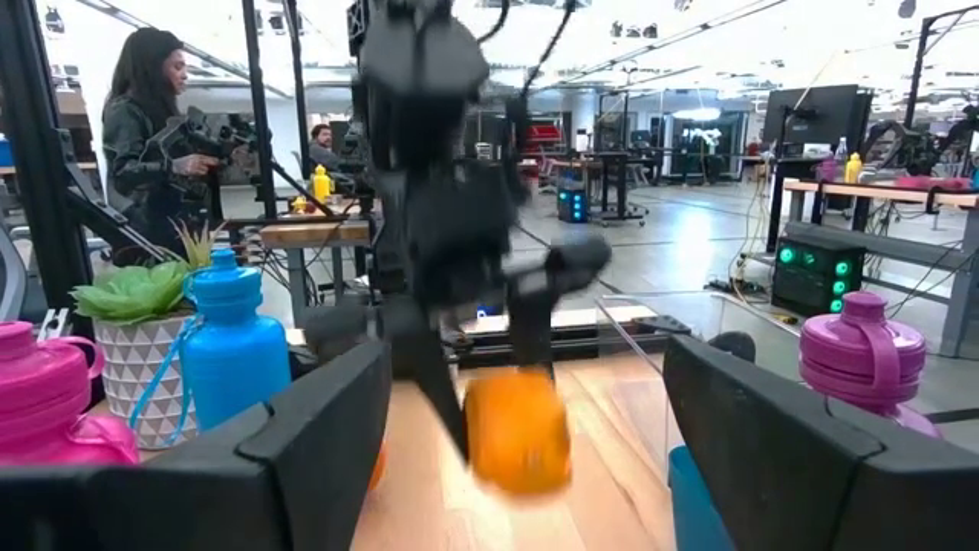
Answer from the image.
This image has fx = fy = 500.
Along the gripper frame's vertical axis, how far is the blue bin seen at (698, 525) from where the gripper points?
19.8 cm down

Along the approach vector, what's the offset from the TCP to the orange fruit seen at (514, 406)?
9.7 cm

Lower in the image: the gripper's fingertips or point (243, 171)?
the gripper's fingertips

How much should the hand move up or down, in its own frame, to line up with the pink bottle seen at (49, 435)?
8.8 cm down

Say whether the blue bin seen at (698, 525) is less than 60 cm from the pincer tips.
yes

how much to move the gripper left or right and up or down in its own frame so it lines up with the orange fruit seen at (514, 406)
0.2 cm right, then 8.3 cm down

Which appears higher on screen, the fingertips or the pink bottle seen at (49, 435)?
the fingertips

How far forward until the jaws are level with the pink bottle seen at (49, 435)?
8.1 cm

